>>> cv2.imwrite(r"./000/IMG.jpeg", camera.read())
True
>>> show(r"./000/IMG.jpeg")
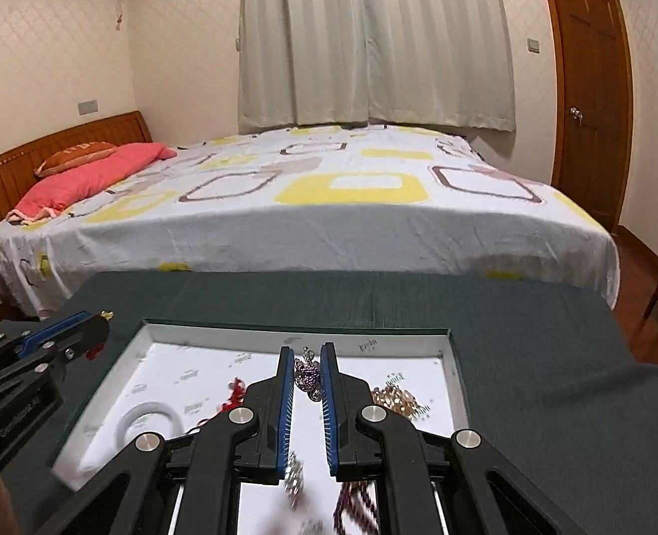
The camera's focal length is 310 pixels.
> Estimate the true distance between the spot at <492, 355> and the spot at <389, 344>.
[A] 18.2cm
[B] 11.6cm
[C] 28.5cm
B
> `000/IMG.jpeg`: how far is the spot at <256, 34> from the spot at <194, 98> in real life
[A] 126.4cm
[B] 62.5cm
B
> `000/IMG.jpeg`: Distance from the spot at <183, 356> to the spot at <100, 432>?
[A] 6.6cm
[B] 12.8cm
B
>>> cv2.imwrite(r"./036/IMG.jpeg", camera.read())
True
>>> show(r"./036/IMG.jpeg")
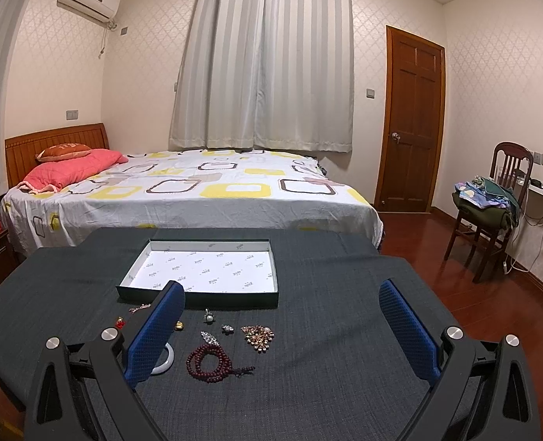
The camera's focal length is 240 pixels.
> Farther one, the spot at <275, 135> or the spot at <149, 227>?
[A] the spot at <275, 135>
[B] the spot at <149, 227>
A
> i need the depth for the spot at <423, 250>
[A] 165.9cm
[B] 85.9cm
A
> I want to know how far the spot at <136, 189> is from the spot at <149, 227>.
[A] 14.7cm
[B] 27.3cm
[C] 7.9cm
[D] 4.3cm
B
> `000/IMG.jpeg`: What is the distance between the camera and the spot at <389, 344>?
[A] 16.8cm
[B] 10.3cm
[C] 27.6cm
C
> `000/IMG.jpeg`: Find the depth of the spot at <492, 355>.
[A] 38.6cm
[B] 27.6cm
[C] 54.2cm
B
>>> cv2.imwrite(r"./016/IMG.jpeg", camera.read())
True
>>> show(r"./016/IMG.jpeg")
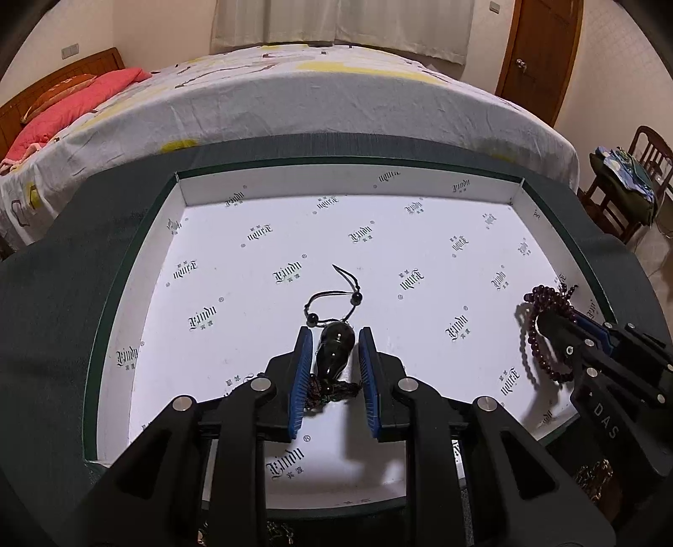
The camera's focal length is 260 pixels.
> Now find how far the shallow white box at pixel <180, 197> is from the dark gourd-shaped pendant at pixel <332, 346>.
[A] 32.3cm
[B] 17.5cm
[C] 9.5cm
B
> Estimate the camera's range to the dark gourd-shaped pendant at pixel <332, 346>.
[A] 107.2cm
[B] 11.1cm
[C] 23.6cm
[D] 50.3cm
B
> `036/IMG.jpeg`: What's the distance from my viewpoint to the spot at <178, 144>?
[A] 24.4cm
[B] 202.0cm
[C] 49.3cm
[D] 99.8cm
B
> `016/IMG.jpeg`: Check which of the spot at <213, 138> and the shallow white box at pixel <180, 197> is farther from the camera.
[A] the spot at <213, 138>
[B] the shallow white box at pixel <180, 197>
A
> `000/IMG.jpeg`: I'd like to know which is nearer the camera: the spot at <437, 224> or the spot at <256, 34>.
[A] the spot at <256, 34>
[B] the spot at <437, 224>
B
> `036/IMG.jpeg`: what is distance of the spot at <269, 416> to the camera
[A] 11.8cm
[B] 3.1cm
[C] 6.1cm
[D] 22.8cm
D
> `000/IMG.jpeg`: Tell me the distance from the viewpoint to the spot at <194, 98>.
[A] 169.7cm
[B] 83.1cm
A
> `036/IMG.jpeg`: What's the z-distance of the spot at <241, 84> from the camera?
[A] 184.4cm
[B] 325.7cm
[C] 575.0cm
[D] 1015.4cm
A
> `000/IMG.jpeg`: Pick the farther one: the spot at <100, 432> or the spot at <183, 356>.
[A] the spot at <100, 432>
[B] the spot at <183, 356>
B
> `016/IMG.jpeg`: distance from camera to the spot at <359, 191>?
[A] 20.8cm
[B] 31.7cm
A
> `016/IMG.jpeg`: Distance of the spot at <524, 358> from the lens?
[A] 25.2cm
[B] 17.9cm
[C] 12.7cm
C
